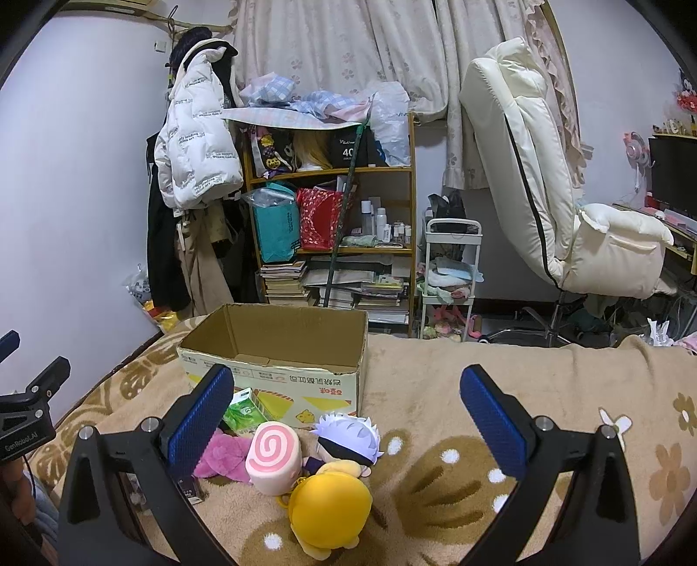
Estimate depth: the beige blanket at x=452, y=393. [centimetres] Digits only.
36.7
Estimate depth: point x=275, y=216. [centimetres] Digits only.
100.3
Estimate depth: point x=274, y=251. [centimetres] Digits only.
108.9
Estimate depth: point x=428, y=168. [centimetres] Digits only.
112.1
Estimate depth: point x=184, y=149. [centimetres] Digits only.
70.1
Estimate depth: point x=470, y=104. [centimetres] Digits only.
73.7
